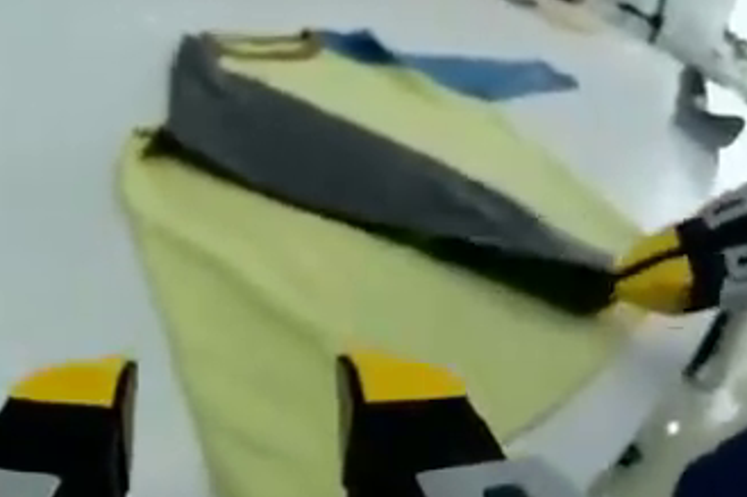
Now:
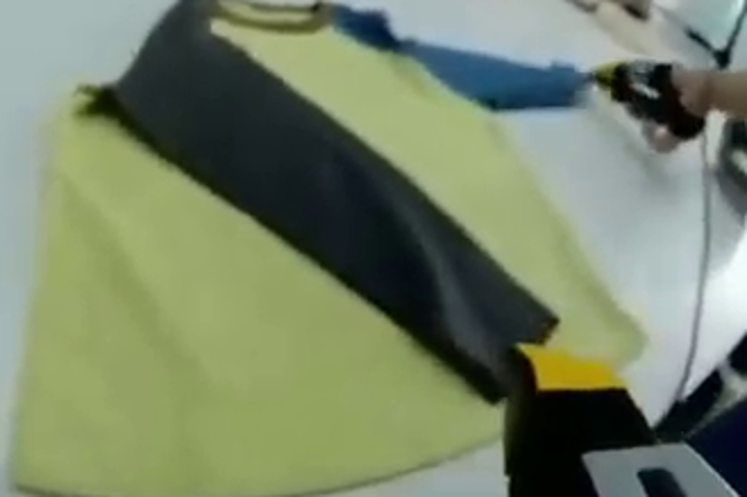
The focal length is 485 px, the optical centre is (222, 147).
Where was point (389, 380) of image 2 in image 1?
[512, 333]
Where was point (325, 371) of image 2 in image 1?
[463, 339]
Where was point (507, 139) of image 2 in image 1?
[510, 123]
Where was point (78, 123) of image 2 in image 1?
[145, 166]
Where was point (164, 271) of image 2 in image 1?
[290, 287]
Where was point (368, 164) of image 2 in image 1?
[415, 162]
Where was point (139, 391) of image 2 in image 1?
[320, 404]
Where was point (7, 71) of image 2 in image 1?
[38, 126]
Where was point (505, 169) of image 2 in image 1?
[519, 148]
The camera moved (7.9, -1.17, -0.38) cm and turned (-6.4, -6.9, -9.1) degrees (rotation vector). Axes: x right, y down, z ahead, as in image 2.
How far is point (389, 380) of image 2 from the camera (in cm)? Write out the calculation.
In image 1: (512, 333)
Lens distortion: too large to triangulate
Depth by eye ~ 19.9 cm
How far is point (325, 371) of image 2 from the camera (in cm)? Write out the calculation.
In image 1: (463, 339)
Lens distortion: too large to triangulate
Depth by eye ~ 20.0 cm
